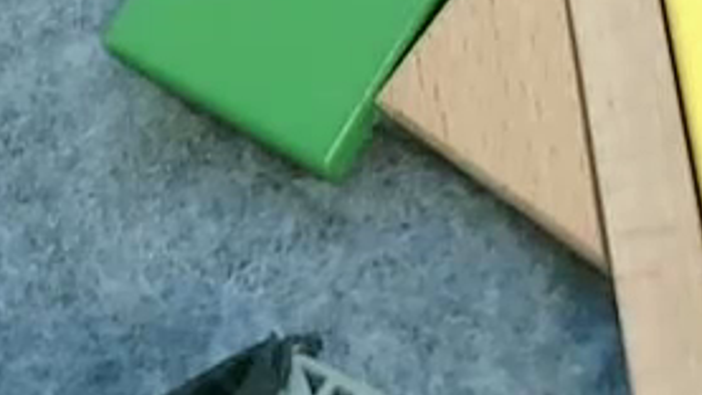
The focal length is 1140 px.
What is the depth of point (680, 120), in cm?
13.1
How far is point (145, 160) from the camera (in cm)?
15.9
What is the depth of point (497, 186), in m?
0.137
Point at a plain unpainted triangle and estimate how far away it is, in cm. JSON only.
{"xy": [508, 77], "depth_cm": 13.8}
